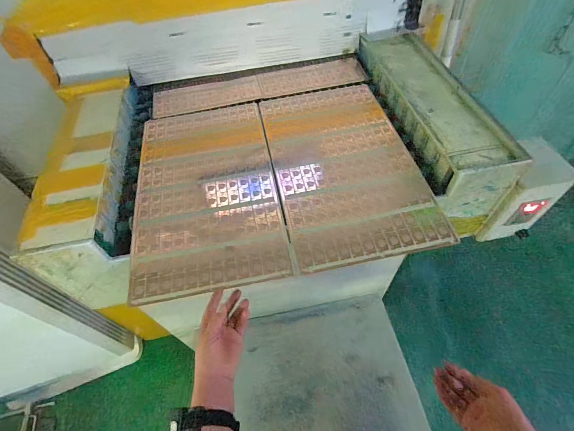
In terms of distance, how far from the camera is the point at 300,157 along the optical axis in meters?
0.74

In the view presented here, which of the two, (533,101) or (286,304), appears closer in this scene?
(286,304)

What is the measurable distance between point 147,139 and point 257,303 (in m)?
0.60

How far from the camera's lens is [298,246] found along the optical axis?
0.60m

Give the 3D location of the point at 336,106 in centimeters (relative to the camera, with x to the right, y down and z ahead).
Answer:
(13.3, -29.6, 85.6)

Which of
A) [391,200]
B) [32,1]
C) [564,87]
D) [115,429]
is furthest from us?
[115,429]

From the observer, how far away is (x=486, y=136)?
68.2cm

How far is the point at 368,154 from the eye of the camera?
2.398ft

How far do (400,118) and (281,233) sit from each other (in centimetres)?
46.7

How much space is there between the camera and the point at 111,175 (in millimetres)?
706

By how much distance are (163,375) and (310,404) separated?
3.115 feet

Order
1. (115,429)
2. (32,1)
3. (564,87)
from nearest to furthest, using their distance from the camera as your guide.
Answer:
(32,1), (564,87), (115,429)

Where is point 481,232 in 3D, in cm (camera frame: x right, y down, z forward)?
(48.7, 4.3, 79.1)

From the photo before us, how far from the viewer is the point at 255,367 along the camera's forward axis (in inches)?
36.75

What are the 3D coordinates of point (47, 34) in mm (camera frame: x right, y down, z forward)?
(-635, -477, 822)

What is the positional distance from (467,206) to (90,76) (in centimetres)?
106.7

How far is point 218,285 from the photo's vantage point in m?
0.57

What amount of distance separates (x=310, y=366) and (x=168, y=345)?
3.014 ft

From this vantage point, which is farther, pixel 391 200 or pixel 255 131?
pixel 255 131

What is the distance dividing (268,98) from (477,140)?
1.754ft

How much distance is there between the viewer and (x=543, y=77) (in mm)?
1254

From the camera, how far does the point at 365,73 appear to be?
93.9 cm

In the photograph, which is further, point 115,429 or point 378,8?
point 115,429
